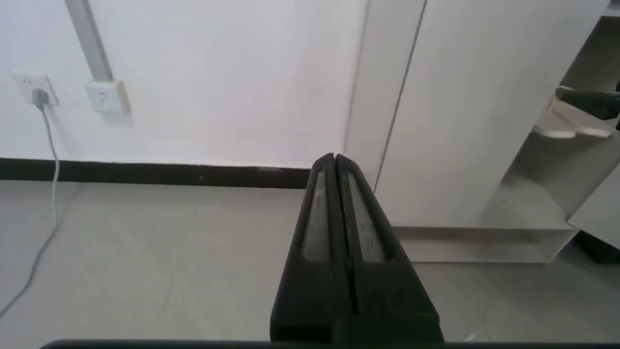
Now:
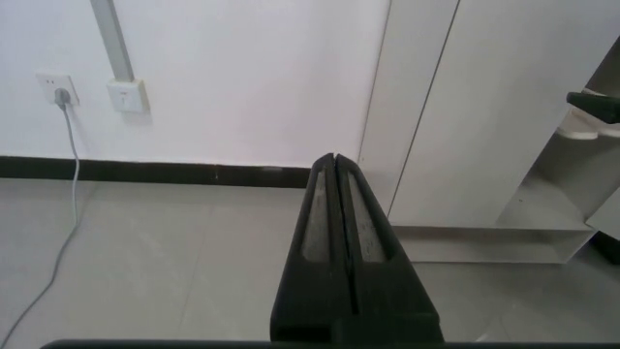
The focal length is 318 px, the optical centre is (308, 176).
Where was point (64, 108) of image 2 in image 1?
[42, 108]
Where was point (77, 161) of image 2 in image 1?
[57, 162]
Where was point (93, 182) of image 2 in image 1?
[75, 183]
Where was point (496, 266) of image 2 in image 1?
[481, 265]
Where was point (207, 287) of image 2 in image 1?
[187, 288]
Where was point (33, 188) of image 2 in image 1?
[13, 189]
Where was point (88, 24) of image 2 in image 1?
[64, 23]
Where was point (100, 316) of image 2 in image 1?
[76, 319]
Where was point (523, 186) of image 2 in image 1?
[506, 185]
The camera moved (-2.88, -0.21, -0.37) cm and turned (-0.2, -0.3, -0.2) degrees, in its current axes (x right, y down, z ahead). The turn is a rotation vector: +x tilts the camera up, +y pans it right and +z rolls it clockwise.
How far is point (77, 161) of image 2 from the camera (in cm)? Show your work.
Same point in image 1: (57, 162)
Lens distortion: small
Without the rotation = (57, 162) rotated by (0.2, 0.3, 0.2) degrees = (60, 160)
Parallax in x = 60 − 77 = -17 px
Pixels from centre = 60 − 308 = -248 px
Depth = (focal length × move right − pixels from centre × move ahead) / parallax = (318 × (-2.88) − (-248) × (-0.37)) / (-17) = (-915.84 − 91.76) / (-17) = -1007.6 / (-17) = 59.3 cm
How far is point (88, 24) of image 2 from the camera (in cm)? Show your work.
Same point in image 1: (64, 23)
Lens distortion: small
Without the rotation = (64, 23) rotated by (0.2, 0.3, 0.2) degrees = (67, 21)
Parallax in x = 67 − 88 = -21 px
Pixels from centre = 67 − 308 = -241 px
Depth = (focal length × move right − pixels from centre × move ahead) / parallax = (318 × (-2.88) − (-241) × (-0.37)) / (-21) = (-915.84 − 89.17) / (-21) = -1005.01 / (-21) = 47.9 cm
